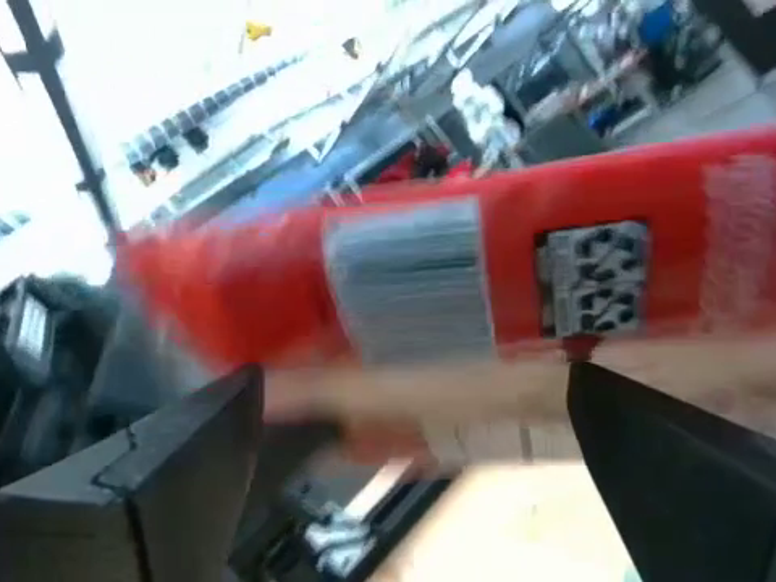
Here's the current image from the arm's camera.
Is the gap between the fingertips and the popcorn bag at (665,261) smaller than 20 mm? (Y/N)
N
